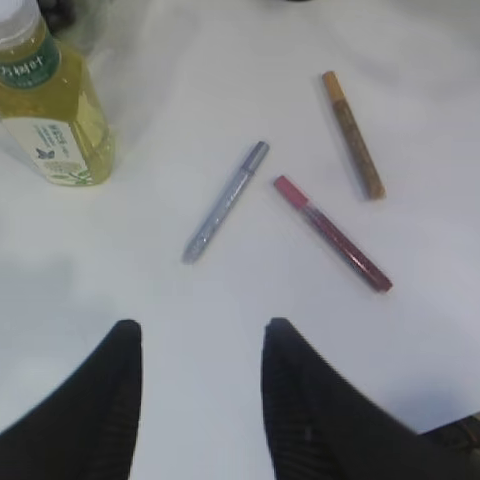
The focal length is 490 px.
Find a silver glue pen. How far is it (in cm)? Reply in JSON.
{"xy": [194, 250], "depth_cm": 41.2}
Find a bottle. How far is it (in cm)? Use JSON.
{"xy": [43, 97], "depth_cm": 30.6}
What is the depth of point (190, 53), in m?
0.476
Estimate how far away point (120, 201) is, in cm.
43.4
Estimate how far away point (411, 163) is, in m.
0.441
